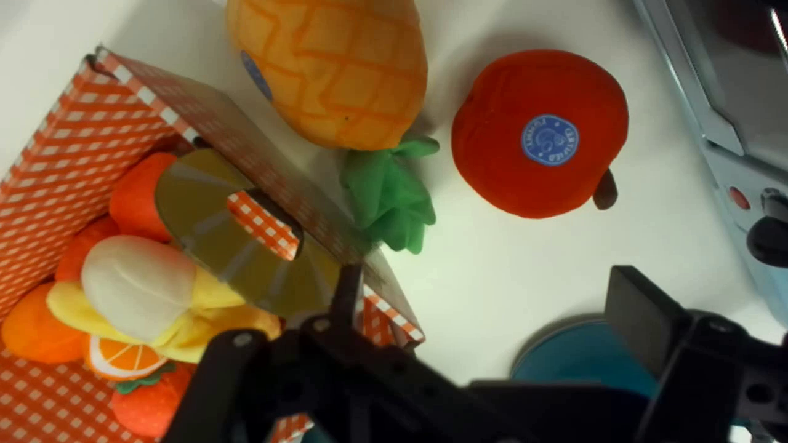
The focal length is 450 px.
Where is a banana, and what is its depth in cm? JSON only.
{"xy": [138, 288], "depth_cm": 23.3}
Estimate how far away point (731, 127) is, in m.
0.191
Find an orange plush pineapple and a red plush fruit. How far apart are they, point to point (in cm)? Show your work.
Orange plush pineapple: pixel (338, 67), depth ≈ 18.1 cm
Red plush fruit: pixel (540, 134), depth ≈ 19.2 cm
Difference in the image plane ≈ 8.8 cm
Depth difference = 19.2 - 18.1 = 1.1 cm
Total distance = √(difference in the image plane² + depth difference²) = √(8.8² + 1.1²) = 8.9 cm
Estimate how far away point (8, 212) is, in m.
0.206
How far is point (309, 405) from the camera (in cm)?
11.7
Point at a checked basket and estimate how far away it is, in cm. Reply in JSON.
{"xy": [92, 148], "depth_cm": 21.0}
